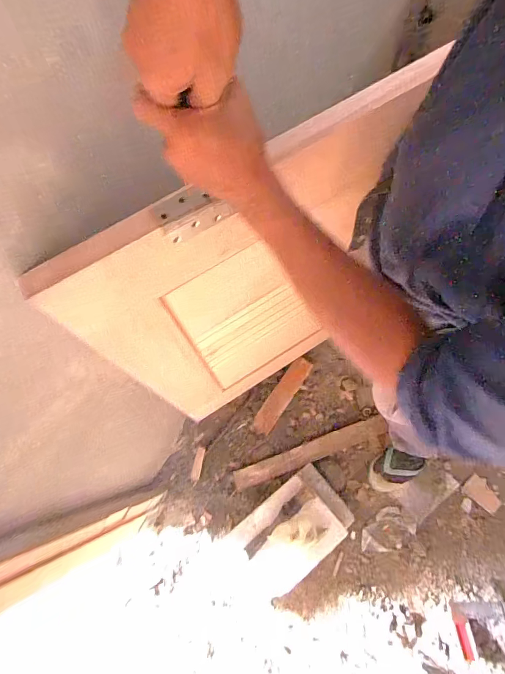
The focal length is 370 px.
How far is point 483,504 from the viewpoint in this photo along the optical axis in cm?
112.2

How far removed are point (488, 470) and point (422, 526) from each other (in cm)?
26.6

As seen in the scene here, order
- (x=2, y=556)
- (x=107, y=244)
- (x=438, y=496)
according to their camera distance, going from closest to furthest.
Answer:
(x=107, y=244) < (x=2, y=556) < (x=438, y=496)

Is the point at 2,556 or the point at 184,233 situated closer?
the point at 184,233

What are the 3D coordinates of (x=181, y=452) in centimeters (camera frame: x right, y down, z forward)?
(-22.6, 36.6, 116.9)

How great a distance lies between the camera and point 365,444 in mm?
1166

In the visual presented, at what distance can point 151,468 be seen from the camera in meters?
1.055

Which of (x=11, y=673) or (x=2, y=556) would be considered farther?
(x=11, y=673)

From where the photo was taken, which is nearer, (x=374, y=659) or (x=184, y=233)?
(x=184, y=233)

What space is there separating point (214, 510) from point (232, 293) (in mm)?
754

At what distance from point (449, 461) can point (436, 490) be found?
101mm

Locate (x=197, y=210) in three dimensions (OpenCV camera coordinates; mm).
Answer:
(-61, -139, 405)

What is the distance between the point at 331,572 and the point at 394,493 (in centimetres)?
29.2

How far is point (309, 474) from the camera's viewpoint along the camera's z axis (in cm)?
109.2

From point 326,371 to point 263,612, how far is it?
0.741m

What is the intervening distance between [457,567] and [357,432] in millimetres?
431

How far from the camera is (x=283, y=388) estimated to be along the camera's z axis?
4.006ft

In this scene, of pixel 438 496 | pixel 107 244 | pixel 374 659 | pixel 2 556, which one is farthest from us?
pixel 438 496

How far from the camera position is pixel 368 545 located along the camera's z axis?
3.484ft

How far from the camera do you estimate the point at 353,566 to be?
1.035 m

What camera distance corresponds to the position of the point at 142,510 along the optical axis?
3.051 feet

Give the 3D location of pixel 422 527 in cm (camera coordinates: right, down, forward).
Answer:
(50.4, 56.3, 108.9)

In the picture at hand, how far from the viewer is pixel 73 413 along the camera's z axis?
23.45 inches
